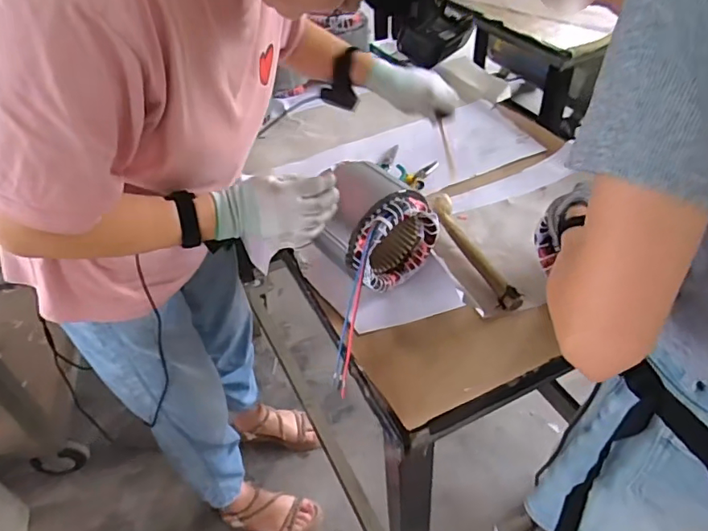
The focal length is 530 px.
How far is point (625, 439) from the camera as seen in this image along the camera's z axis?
1.873 ft

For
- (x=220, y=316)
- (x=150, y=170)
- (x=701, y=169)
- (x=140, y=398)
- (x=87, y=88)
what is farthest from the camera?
(x=220, y=316)

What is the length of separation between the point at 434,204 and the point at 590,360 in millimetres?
549

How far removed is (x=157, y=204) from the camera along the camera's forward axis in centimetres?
64.0

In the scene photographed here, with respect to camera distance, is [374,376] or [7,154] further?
[374,376]

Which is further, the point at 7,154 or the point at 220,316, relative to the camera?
the point at 220,316

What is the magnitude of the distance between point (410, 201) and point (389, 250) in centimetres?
12.7

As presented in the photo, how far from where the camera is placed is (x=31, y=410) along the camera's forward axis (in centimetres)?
134.7

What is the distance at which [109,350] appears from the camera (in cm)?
86.2

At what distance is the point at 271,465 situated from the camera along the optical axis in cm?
159.6

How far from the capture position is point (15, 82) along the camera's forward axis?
1.475 ft

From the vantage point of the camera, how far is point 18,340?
67.06 inches

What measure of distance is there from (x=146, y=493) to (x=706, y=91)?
1.589 meters

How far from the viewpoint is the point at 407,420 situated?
0.621 meters

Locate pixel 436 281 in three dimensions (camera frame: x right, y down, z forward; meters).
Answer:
(0.125, 0.024, 0.796)

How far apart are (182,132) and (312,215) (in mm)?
180

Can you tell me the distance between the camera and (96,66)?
45.3 centimetres

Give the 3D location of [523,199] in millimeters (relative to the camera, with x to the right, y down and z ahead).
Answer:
(315, -123, 980)

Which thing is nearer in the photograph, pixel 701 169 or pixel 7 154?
pixel 701 169

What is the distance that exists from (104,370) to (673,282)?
0.846 metres

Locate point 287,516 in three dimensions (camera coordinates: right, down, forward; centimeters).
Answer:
(-17.2, 64.9, 136.4)

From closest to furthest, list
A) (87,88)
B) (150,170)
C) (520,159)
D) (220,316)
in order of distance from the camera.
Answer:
(87,88), (150,170), (520,159), (220,316)

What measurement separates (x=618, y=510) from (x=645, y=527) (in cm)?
3.5
